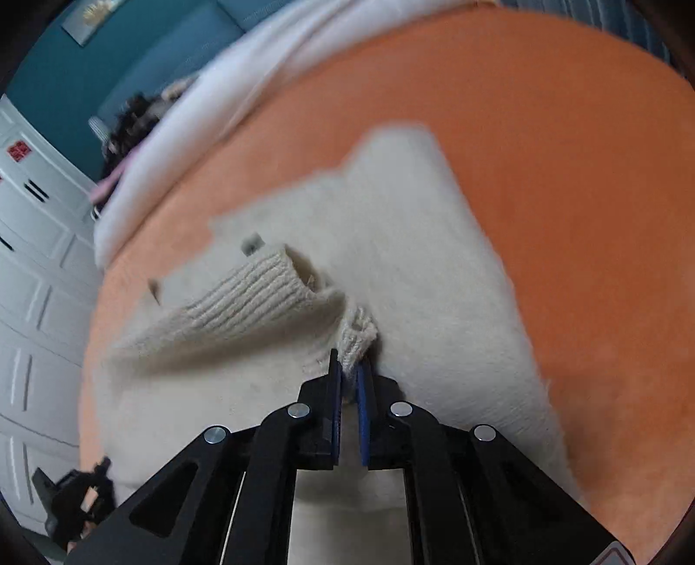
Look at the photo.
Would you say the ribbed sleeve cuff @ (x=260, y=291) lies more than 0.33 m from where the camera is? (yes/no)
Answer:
no
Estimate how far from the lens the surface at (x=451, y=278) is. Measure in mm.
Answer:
117 mm
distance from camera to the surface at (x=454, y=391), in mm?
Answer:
95 mm
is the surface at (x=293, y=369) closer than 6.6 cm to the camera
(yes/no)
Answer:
no
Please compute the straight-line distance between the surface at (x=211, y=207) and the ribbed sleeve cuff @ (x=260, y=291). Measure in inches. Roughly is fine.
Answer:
10 in
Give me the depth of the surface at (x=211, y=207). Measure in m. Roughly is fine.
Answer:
0.31 m
